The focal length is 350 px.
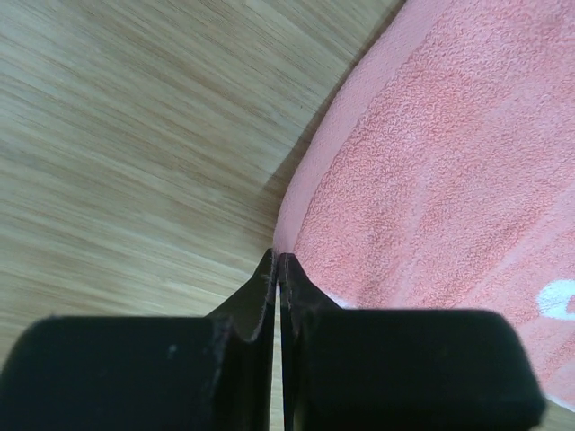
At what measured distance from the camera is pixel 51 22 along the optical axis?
107mm

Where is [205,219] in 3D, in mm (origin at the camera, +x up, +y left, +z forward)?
(-1, 36, 153)

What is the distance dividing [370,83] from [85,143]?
10.9 cm

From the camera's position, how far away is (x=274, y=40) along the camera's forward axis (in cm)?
12.3

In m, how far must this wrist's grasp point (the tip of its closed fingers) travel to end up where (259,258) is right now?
0.02

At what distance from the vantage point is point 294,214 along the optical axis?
160 mm

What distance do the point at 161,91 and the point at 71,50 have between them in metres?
0.03

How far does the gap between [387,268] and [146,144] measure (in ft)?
0.44

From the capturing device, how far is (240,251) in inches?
6.52

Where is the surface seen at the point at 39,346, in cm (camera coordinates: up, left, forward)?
(-1.2, 2.3, 3.2)

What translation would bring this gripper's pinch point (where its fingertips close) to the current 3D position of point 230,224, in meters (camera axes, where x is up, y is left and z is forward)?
(0.015, 0.022, 0.008)

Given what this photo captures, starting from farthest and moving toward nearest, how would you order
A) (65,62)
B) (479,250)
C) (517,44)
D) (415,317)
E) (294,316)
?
(479,250)
(517,44)
(65,62)
(294,316)
(415,317)

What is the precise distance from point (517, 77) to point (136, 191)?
6.59 inches

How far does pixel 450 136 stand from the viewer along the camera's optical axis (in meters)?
0.16

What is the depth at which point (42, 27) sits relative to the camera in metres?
0.11

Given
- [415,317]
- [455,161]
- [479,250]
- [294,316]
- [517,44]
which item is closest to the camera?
[415,317]

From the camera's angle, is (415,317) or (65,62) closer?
(415,317)

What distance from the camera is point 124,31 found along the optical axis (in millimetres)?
112

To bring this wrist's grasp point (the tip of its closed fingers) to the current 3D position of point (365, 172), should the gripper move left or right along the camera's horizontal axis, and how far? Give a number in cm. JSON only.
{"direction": "right", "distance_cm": 3.8}

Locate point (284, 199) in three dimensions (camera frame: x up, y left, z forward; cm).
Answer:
(0.8, 0.2, 15.5)

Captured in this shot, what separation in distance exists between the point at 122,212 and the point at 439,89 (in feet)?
0.46

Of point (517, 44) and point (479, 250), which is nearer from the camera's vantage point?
point (517, 44)

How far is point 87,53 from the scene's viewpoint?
0.370 feet

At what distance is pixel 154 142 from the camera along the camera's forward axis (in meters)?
0.13

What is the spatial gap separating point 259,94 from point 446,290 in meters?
0.16

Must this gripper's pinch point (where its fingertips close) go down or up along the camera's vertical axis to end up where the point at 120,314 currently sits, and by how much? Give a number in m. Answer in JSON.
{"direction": "down", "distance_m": 0.030}

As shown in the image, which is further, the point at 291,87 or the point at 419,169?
the point at 419,169
